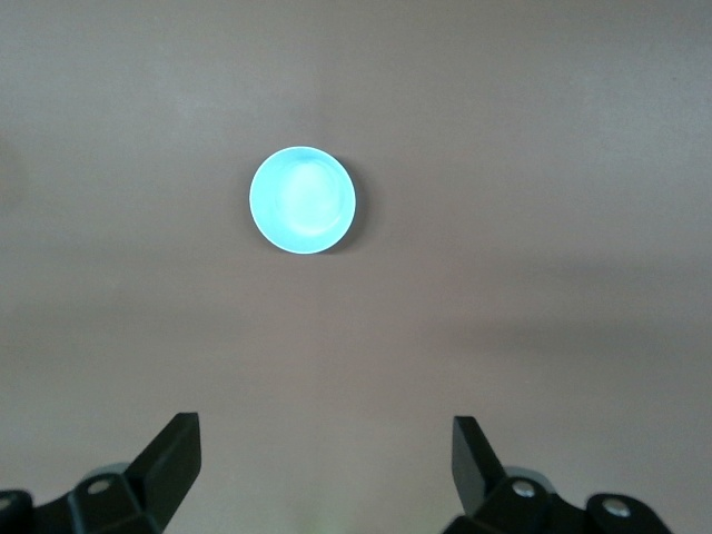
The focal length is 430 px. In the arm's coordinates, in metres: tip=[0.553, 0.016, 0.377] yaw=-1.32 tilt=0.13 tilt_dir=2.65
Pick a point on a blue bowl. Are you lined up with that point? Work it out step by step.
Blue bowl: at (303, 197)
Spot straight below the gripper: (374, 251)
Error right in the picture ~ -0.087 m
Error up in the picture ~ 0.067 m
Picture right, in the arm's axes = (cos(yaw), sin(yaw)) = (cos(-1.32), sin(-1.32)) = (0.248, -0.969)
Picture up, in the arm's axes = (-sin(yaw), cos(yaw)) = (0.969, 0.248)
Move = error right * picture right + error up * picture up = -0.087 * (0.248, -0.969) + 0.067 * (0.969, 0.248) = (0.043, 0.101) m
Goal = tip + move = (0.553, 0.016) + (0.043, 0.101) = (0.596, 0.117) m
Distance to move = sqrt(0.043**2 + 0.101**2) = 0.110 m
Lined up (within 0.02 m)? 0.110 >= 0.02, so no
